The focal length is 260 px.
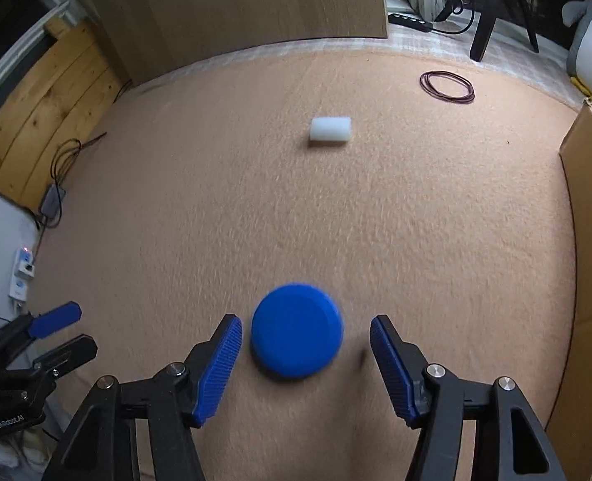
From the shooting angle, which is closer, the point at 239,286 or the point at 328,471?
the point at 328,471

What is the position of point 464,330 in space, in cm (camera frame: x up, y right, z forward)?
(-4.8, 9.1, 10.9)

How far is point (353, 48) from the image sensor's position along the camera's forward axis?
0.772ft

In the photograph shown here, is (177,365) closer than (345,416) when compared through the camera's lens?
Yes

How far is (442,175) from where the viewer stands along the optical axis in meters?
0.146

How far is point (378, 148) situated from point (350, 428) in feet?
0.589

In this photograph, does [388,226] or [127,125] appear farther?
[127,125]

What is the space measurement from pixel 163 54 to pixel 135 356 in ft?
1.665

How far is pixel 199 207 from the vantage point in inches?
7.73

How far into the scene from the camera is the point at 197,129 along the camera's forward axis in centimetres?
24.5

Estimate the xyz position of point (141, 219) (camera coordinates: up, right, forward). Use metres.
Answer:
(0.022, -0.152, 0.218)

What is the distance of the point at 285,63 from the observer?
0.828 ft

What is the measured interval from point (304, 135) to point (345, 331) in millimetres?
148

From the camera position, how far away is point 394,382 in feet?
0.248

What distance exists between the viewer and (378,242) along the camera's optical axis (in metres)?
0.143

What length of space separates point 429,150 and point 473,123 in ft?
0.184

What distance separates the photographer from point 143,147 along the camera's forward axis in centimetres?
27.6

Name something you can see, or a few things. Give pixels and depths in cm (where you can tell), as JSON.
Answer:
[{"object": "white foam cylinder", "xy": [330, 129], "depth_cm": 17.3}, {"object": "dark purple cord ring", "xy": [446, 85]}, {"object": "round blue lid", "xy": [297, 330], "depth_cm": 12.6}, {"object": "tan blanket", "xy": [345, 214], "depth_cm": 15.6}, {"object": "open cardboard box", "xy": [590, 230]}]
